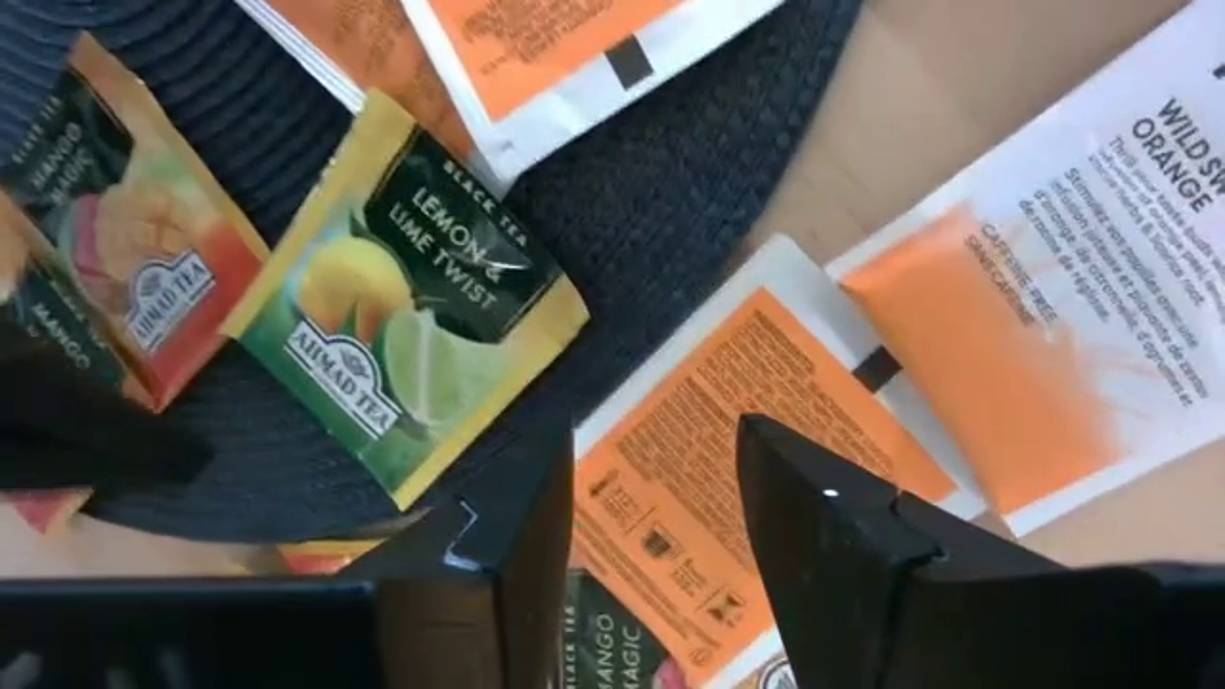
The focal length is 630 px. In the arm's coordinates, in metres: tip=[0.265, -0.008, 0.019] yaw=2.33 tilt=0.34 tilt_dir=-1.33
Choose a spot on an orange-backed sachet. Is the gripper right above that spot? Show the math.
Orange-backed sachet: at (686, 444)
Where the gripper would land: (693, 411)
Offset right in the picture ~ -0.001 m
Offset up in the picture ~ -0.007 m
Picture right, in the arm's axes = (cos(yaw), sin(yaw)) = (cos(2.33), sin(2.33)) = (-0.688, 0.725)
Picture up, in the arm's axes = (-sin(yaw), cos(yaw)) = (-0.725, -0.688)
Move = offset right * picture right + offset up * picture up = -0.001 * (-0.688, 0.725) + (-0.007) * (-0.725, -0.688) = (0.006, 0.004) m
New position = tip + move = (0.265, -0.008) + (0.006, 0.004) = (0.271, -0.004) m
Length of the move = sqrt(0.006**2 + 0.004**2) = 0.007 m
Lined up (within 0.02 m)? 0.007 < 0.02, so yes
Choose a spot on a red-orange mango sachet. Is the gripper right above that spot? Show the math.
Red-orange mango sachet: at (134, 238)
Where the gripper would land: (693, 411)
Offset right in the picture ~ -0.143 m
Offset up in the picture ~ 0.035 m
Picture right, in the arm's axes = (cos(yaw), sin(yaw)) = (cos(2.33), sin(2.33)) = (-0.688, 0.725)
Picture up, in the arm's axes = (-sin(yaw), cos(yaw)) = (-0.725, -0.688)
Move = offset right * picture right + offset up * picture up = -0.143 * (-0.688, 0.725) + 0.035 * (-0.725, -0.688) = (0.073, -0.128) m
New position = tip + move = (0.265, -0.008) + (0.073, -0.128) = (0.338, -0.136) m
Length of the move = sqrt(0.073**2 + (-0.128)**2) = 0.147 m
Lined up (within 0.02 m)? 0.147 >= 0.02, so no
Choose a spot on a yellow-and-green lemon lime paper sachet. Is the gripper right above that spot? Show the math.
Yellow-and-green lemon lime paper sachet: at (406, 293)
Where the gripper would land: (693, 411)
Offset right in the picture ~ -0.065 m
Offset up in the picture ~ 0.023 m
Picture right, in the arm's axes = (cos(yaw), sin(yaw)) = (cos(2.33), sin(2.33)) = (-0.688, 0.725)
Picture up, in the arm's axes = (-sin(yaw), cos(yaw)) = (-0.725, -0.688)
Move = offset right * picture right + offset up * picture up = -0.065 * (-0.688, 0.725) + 0.023 * (-0.725, -0.688) = (0.028, -0.063) m
New position = tip + move = (0.265, -0.008) + (0.028, -0.063) = (0.293, -0.071) m
Length of the move = sqrt(0.028**2 + (-0.063)**2) = 0.069 m
Lined up (within 0.02 m)? 0.069 >= 0.02, so no
